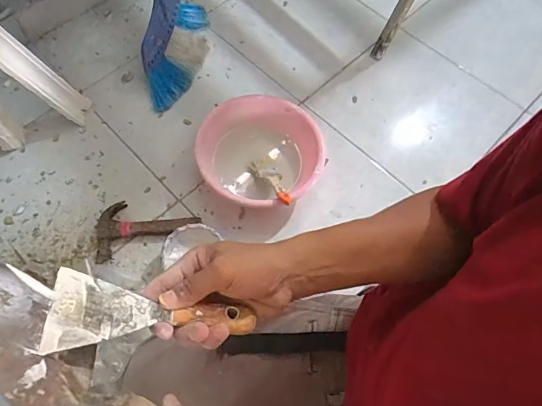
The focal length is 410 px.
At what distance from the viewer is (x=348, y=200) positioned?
95.1 centimetres

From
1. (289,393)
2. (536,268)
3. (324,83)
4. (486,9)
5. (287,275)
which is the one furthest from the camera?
(486,9)

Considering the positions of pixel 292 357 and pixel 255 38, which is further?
pixel 255 38

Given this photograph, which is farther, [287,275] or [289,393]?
[289,393]

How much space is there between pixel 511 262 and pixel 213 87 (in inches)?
34.84

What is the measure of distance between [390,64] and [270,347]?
84.6cm

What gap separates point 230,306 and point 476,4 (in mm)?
1196

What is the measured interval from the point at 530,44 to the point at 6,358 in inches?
54.05

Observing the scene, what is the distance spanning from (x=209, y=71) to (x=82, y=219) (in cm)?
49.4

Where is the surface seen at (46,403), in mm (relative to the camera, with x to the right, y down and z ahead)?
(-167, 149, 301)

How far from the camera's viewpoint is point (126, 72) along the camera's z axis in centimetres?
101.3

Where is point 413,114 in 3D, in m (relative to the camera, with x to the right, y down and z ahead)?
(0.360, -0.228, 1.067)

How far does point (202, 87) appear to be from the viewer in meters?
1.032

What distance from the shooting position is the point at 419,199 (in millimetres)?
452

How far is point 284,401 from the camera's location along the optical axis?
0.513m

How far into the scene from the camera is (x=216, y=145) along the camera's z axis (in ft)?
2.852

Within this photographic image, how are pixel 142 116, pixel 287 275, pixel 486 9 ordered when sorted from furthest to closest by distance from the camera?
pixel 486 9
pixel 142 116
pixel 287 275

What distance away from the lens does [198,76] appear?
3.408ft

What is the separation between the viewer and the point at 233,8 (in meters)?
1.154

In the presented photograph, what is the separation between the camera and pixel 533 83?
3.709ft

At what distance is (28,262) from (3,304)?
0.587m

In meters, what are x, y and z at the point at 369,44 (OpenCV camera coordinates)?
(0.278, -0.450, 1.163)

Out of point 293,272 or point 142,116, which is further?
point 142,116
